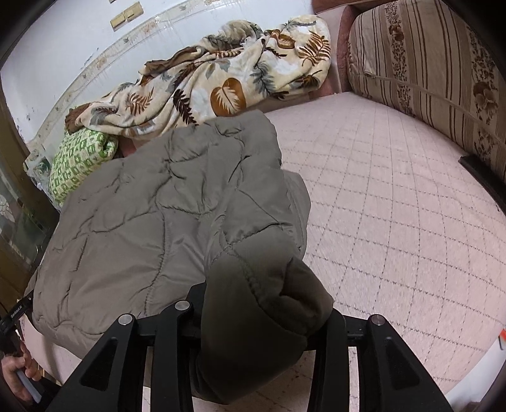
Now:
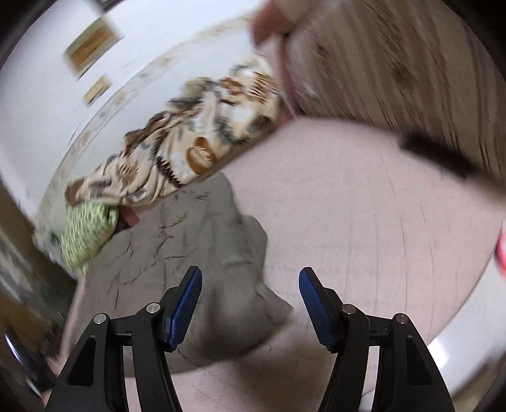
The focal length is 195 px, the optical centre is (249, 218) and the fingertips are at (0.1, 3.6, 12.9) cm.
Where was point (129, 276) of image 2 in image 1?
[105, 222]
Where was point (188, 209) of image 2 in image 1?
[209, 145]
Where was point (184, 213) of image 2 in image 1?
[202, 148]
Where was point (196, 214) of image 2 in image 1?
[219, 153]
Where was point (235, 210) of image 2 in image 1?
[276, 154]
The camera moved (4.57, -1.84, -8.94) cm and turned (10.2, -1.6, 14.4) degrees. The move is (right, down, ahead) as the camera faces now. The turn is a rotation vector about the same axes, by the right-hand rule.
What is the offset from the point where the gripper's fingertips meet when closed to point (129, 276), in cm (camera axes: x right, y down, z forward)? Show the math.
Same point in image 1: (105, 222)
Lens distortion: too large to triangulate
Depth ~ 23.8 cm
Right of the camera ~ -17.8 cm
Down from the camera ~ 8.6 cm
Offset = (right, down, depth) - fingertips = (-17.8, 8.6, 23.8) - (0.1, 3.6, 12.9) = (-17.9, 5.0, 10.9) cm
Between the fingers? no
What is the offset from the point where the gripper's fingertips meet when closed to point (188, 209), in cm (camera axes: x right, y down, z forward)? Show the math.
Same point in image 1: (209, 145)
Lens distortion: too large to triangulate
Depth ~ 32.2 cm
Right of the camera ~ -10.4 cm
Down from the camera ~ -1.5 cm
Offset = (right, down, depth) - fingertips = (-10.4, -1.5, 32.2) - (0.1, 3.6, 12.9) = (-10.5, -5.1, 19.3) cm
Between the fingers? no
